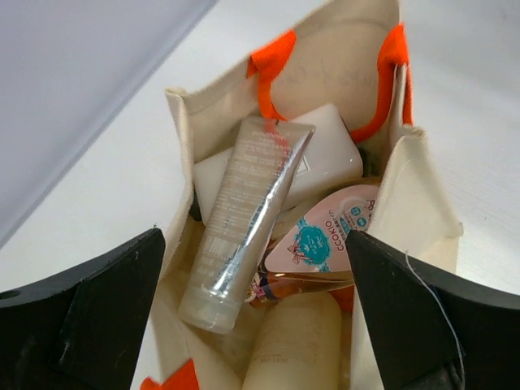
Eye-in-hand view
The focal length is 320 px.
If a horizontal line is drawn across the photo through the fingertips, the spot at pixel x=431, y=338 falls below it.
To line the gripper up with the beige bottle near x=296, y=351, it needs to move 3.0 cm right.
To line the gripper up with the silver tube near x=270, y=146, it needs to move 0.9 cm right.
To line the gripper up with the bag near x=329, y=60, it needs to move 6.0 cm right.
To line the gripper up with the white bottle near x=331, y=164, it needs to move 6.3 cm right.
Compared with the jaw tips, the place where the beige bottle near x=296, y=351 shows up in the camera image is lower.
